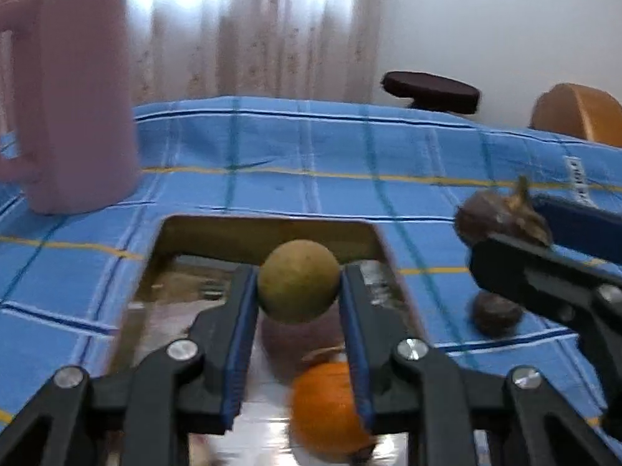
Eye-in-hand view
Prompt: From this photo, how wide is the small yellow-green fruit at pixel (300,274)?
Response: 1.0 inches

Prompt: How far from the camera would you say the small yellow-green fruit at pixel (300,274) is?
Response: 4.2 inches

